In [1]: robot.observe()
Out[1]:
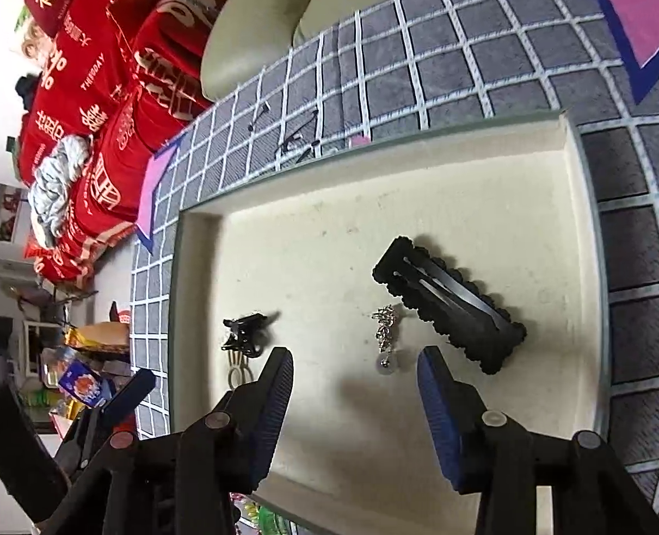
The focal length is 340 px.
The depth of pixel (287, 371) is 11.7 cm.
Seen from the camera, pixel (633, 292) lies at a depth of 10.4 cm.
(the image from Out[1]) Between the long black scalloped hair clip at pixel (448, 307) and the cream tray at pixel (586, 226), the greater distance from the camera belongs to the long black scalloped hair clip.
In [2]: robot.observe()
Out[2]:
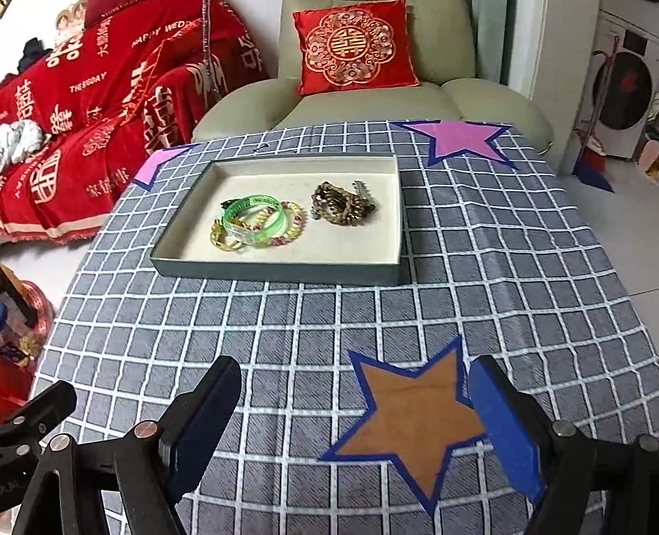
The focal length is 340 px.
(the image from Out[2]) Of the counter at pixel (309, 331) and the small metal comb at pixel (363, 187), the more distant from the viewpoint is the small metal comb.
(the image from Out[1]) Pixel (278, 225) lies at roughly 23.6 cm from the camera.
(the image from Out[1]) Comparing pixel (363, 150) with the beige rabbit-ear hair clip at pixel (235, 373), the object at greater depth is the beige rabbit-ear hair clip at pixel (235, 373).
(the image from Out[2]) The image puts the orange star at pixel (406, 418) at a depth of 25.1 cm.
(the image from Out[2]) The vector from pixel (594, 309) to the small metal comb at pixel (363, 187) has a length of 33.4 cm.
